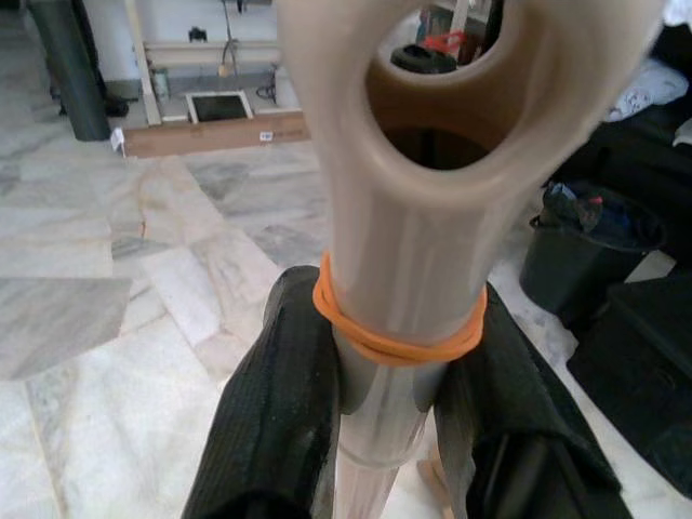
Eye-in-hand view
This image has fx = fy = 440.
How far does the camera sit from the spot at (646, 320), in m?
It's 0.857 m away.

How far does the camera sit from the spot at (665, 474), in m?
It's 0.876 m away.

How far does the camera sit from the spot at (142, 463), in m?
It's 0.810 m away.

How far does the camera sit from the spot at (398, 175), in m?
It's 0.061 m away.

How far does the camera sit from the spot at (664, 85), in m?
It's 1.124 m away.

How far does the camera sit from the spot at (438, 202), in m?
It's 0.061 m away.

